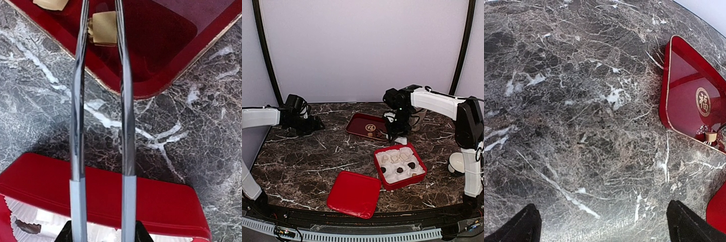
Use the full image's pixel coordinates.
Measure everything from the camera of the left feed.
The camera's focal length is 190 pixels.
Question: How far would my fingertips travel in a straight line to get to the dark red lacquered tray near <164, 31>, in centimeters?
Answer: 13.1 cm

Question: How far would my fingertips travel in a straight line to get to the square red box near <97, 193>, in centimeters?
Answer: 4.3 cm

